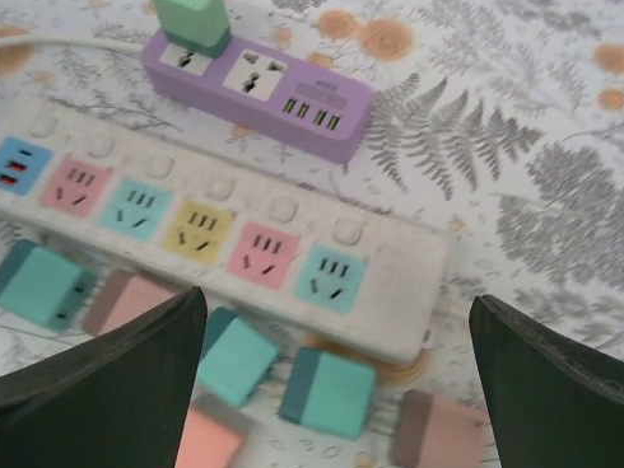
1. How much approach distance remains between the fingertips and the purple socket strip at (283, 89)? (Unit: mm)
In the pointing direction, the distance still to close between the jaws and the purple socket strip at (283, 89) is 209 mm.
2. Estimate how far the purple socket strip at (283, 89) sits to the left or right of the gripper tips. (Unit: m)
The horizontal offset in the image from the tool tip to the purple socket strip at (283, 89) is 0.039 m left.
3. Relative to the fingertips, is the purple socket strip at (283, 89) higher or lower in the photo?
The purple socket strip at (283, 89) is higher in the photo.
